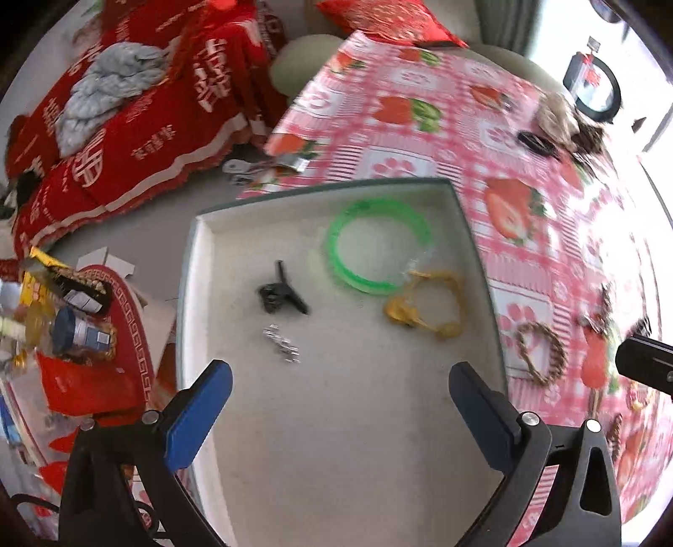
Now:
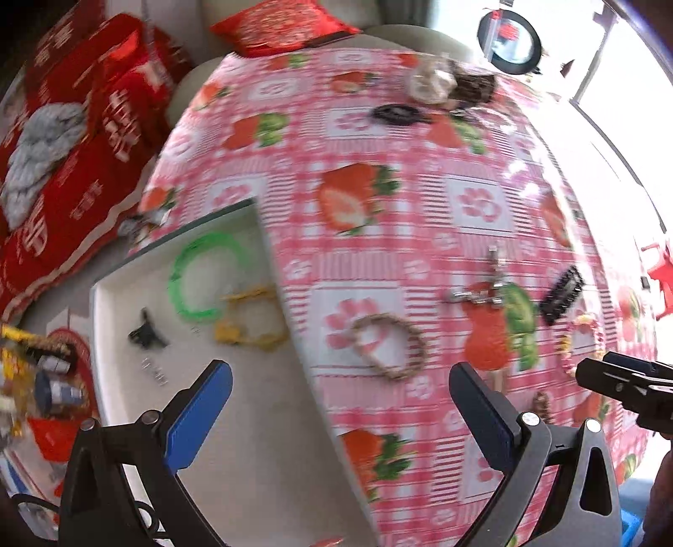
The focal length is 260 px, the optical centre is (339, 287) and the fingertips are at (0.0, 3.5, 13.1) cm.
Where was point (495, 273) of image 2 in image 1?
[604, 307]
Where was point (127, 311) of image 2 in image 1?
[238, 259]
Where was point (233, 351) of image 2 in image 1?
[404, 334]
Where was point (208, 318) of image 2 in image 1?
[379, 291]
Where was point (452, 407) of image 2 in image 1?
[567, 416]
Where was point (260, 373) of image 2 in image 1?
[432, 363]
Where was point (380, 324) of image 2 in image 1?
[535, 331]
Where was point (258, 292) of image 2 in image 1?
[446, 276]
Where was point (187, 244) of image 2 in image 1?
[352, 202]
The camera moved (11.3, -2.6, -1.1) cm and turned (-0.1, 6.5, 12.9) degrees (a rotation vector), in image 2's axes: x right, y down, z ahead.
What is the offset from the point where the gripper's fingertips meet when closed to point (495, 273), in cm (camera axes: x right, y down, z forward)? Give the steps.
Match in image 1: (604, 307)
Lens distortion: too large to triangulate
Estimated depth: about 20.3 cm
Right of the camera: about 14.0 cm
Down from the camera: about -1.3 cm
From the fingertips = (right, down, depth) - fingertips = (14.0, -1.3, 20.3) - (0.0, 3.5, 13.1) = (14.0, -4.8, 7.2) cm
Is that point where the fingertips would close? no
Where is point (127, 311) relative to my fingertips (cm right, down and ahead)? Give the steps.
Match in image 1: (238, 259)
Lens distortion: too large to triangulate
Estimated depth: about 20.2 cm
Right of the camera: about -21.9 cm
Down from the camera: about 2.4 cm
From the fingertips = (right, down, depth) - fingertips = (-21.9, 2.4, 20.2) - (0.0, 3.5, 13.1) = (-21.9, -1.1, 7.1) cm
Is that point where the fingertips would close? no
